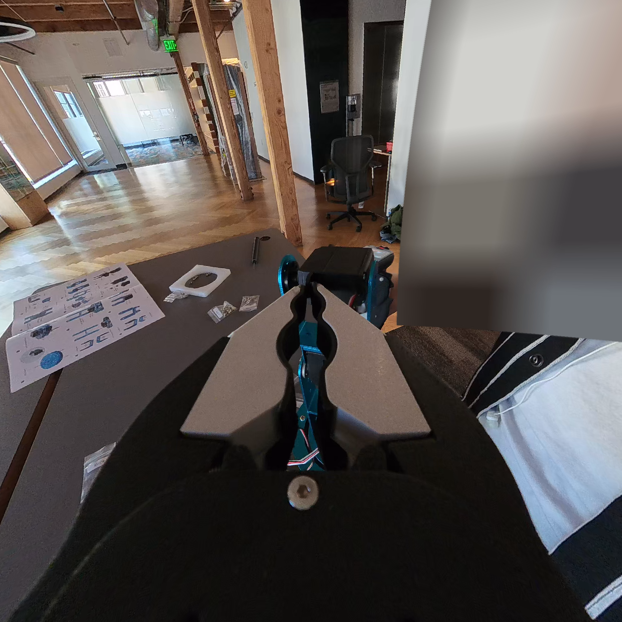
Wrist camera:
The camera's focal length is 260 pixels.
Between the black servo at column 336, row 266 and the table at column 134, row 387, the distance is 0.480 m.
The camera is separated from the table at column 134, row 387 by 0.466 m.
From the lens, the instruction sheet at column 80, row 319 is about 0.621 m away.
Of the blue disc at column 286, row 272 and the surface at column 366, row 18, the one farther from the camera is the surface at column 366, row 18.
From where the picture was taken, the black servo at column 336, row 266 is about 0.157 m away.
Of the pair the blue bracket at column 310, row 396 and the surface at column 360, row 610, the one farther out is the blue bracket at column 310, row 396.
